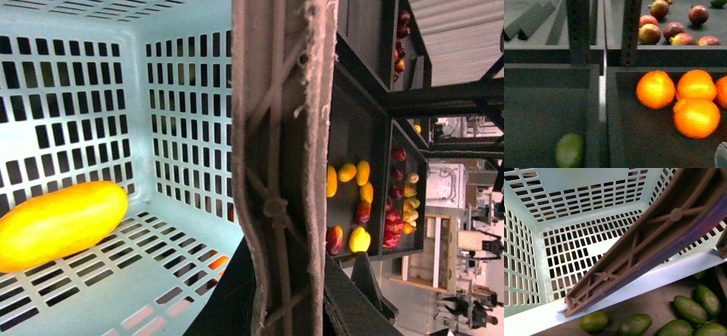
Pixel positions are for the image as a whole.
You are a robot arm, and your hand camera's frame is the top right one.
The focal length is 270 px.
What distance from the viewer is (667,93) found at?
69.8 cm

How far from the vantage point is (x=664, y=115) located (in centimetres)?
71.1

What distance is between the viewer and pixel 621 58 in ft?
2.586

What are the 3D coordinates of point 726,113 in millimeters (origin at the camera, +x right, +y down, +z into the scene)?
(277, 75, 725)

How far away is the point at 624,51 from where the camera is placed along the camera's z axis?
0.762 metres

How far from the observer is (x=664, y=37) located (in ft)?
3.549

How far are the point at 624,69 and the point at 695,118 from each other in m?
0.250

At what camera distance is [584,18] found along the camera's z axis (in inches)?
27.56

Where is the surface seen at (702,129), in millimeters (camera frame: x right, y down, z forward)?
(185, 99, 607)

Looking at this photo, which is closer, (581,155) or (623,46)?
(581,155)

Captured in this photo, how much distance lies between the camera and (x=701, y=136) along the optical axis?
0.618 meters

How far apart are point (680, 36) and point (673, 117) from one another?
420 mm

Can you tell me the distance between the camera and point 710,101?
651 mm

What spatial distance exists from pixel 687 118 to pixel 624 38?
26.8 centimetres

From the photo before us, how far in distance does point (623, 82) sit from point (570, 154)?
31.7 centimetres

